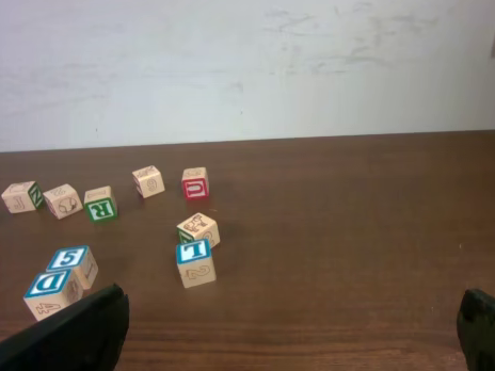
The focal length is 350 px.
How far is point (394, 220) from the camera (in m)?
0.406
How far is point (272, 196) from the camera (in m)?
0.463
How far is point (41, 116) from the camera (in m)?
0.610
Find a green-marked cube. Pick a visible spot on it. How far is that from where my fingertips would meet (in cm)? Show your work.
Where the fingertips would meet: pixel (290, 304), depth ≈ 9.5 cm
Green-marked cube: pixel (98, 198), depth ≈ 41.9 cm
Ahead = object depth - fingertip depth = 41.9 - 9.5 = 32.4 cm
Right of the fingertips ≈ -23.4 cm
Down from the fingertips ≈ -0.9 cm
Straight-line distance = √(ahead² + right² + down²) = √(32.4² + (-23.4)² + (-0.9)²) = 40.0 cm
